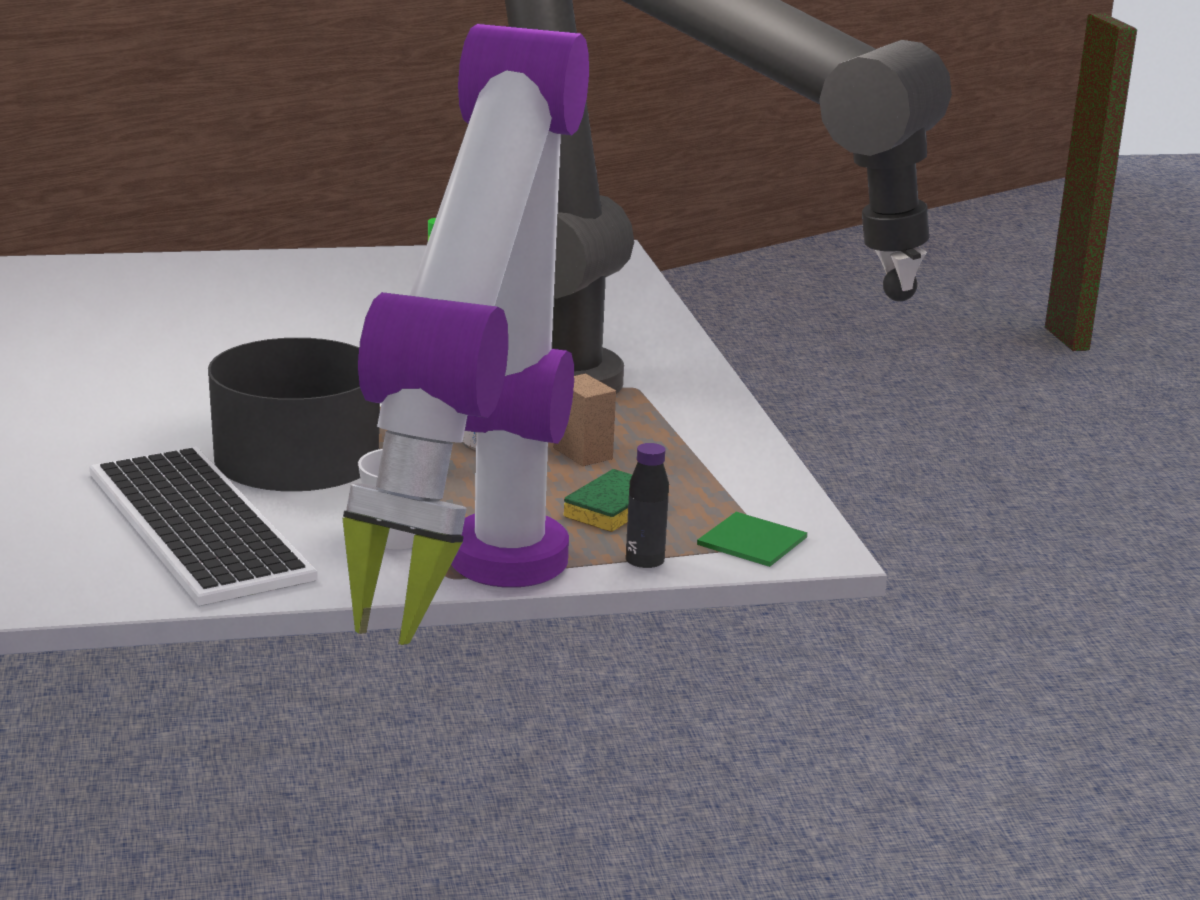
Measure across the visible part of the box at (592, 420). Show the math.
Physical size ≈ 10.0 cm
Edges: (579, 463), (603, 384)
Size in pixels = √((603 − 579)² + (463 − 384)²) = 83 px
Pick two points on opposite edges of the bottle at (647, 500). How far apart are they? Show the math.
Physical size ≈ 13.8 cm
Edges: (644, 567), (651, 443)
Size in pixels = √((651 − 644)² + (567 − 443)²) = 124 px
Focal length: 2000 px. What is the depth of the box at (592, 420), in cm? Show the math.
Depth = focal length × physical size ÷ size in pixels = 2000 × 10.0 ÷ 83 = 241.0 cm
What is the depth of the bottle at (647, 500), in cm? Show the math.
Depth = focal length × physical size ÷ size in pixels = 2000 × 13.8 ÷ 124 = 222.6 cm
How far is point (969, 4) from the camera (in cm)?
641.6
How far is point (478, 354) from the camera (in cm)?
167.3
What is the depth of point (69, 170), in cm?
456.9
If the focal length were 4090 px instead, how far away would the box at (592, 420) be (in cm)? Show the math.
Depth = focal length × physical size ÷ size in pixels = 4090 × 10.0 ÷ 83 = 492.8 cm
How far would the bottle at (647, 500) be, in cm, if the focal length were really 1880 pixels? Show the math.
Depth = focal length × physical size ÷ size in pixels = 1880 × 13.8 ÷ 124 = 209.2 cm
